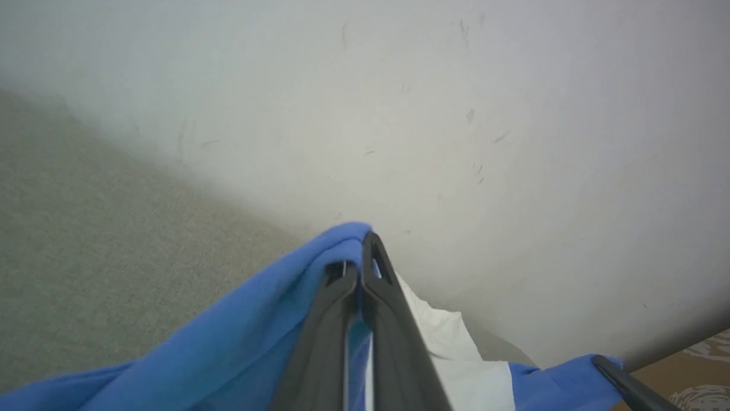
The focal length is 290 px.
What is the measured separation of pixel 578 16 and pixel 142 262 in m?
0.55

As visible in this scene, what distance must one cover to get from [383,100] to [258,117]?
17.8cm

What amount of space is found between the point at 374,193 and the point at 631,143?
0.42 m

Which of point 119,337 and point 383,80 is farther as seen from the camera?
point 383,80

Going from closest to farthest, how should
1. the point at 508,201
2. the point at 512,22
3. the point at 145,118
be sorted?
the point at 512,22 < the point at 145,118 < the point at 508,201

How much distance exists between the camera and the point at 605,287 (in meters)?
0.63

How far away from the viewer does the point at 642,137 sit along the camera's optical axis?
444 mm

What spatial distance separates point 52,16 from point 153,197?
28.1cm

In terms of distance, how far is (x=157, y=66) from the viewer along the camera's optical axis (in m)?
0.37

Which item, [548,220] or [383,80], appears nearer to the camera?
[383,80]

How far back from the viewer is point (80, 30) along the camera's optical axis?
13.55 inches

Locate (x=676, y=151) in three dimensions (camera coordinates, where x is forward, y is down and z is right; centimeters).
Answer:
(45.5, -9.0, 51.8)

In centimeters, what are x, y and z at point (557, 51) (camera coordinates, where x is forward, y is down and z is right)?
(36.9, -20.2, 25.2)

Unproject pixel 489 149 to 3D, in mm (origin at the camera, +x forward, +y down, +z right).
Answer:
(442, -85, 188)

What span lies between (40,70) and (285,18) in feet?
1.15

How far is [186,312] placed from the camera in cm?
23.7

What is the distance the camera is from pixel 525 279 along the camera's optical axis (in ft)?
1.99

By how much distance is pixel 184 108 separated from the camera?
0.40 meters

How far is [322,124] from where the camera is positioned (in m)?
0.42

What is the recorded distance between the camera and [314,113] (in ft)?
1.34

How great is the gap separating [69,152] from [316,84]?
27.8cm

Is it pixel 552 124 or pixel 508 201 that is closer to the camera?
pixel 552 124

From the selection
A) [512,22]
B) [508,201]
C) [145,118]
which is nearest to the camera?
[512,22]
